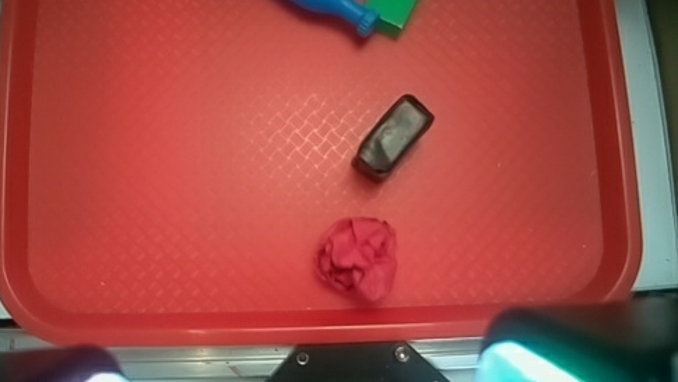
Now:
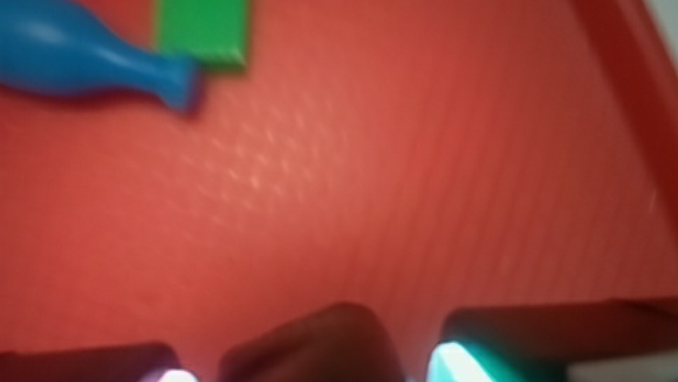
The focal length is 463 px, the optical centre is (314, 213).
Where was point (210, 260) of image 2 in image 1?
[339, 120]
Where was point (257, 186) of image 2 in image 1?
[378, 95]
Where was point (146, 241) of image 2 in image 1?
[311, 97]
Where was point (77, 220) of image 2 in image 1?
[282, 72]
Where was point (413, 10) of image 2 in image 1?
[492, 44]
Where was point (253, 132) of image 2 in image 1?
[387, 68]
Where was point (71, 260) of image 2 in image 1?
[270, 90]
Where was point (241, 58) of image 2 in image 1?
[397, 30]
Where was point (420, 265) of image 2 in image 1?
[445, 170]
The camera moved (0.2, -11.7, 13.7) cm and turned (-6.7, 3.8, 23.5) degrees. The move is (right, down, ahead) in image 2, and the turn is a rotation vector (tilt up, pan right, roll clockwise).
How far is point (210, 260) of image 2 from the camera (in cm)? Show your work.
In image 1: (339, 120)
Lens distortion: small
With the camera's turn undone = (339, 120) rotated by (6.7, -3.8, -23.5) degrees = (258, 67)
Parallax in y = 67 - 260 = -193 px
Pixels from centre = 67 - 213 = -146 px
Depth = (focal length * move down - pixels from centre * move ahead) / parallax = (463 * (-11.7) - (-146) * 13.7) / (-193) = (-5417.1 - (-2000.2)) / (-193) = -3416.9 / (-193) = 17.7 cm
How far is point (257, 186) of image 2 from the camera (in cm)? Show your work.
In image 1: (378, 95)
Lens distortion: small
With the camera's turn undone = (378, 95) rotated by (6.7, -3.8, -23.5) degrees = (284, 27)
Parallax in y = 27 - 186 = -159 px
Pixels from centre = 27 - 213 = -186 px
Depth = (focal length * move down - pixels from centre * move ahead) / parallax = (463 * (-11.7) - (-186) * 13.7) / (-159) = (-5417.1 - (-2548.2)) / (-159) = -2868.9 / (-159) = 18.0 cm
